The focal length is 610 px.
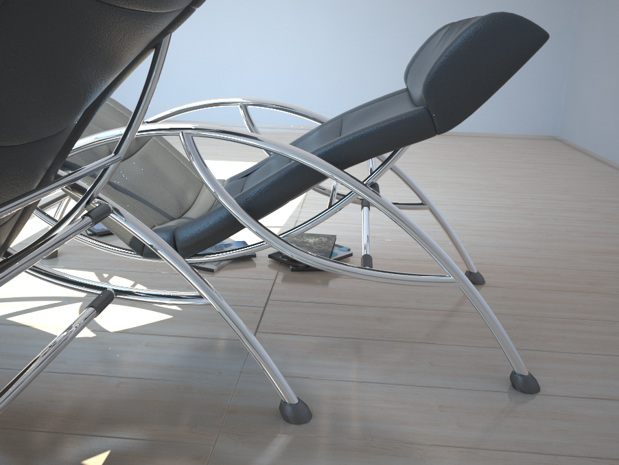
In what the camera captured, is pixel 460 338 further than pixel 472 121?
No

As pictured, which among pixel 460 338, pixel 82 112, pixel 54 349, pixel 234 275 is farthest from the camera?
pixel 234 275

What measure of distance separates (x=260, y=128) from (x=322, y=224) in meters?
3.44

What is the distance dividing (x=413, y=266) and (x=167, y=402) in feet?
4.25

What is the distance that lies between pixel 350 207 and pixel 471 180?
1.19 meters

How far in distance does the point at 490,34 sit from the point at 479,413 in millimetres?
914

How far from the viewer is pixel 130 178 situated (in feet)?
6.11

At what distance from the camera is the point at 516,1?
580 cm

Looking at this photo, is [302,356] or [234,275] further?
[234,275]

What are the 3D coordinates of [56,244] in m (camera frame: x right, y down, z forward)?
(-0.46, 0.02, 1.11)

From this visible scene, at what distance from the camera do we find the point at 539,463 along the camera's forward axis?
52.9 inches

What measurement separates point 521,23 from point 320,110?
4.95 m

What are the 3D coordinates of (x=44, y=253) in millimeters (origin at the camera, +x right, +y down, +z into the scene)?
(-464, 36, 1068)

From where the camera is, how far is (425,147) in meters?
5.46

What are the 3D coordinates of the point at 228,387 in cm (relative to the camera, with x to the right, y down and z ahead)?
(-21, 41, 160)

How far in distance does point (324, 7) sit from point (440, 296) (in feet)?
14.7

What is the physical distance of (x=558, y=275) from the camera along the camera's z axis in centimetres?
246

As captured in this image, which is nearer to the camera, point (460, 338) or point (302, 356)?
point (302, 356)

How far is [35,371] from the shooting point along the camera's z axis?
1.07 meters

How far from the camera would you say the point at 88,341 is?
181cm

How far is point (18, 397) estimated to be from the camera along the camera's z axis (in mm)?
1525

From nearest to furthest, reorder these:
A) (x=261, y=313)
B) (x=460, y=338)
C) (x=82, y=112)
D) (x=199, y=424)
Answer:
1. (x=82, y=112)
2. (x=199, y=424)
3. (x=460, y=338)
4. (x=261, y=313)

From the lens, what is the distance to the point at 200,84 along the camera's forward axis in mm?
6280
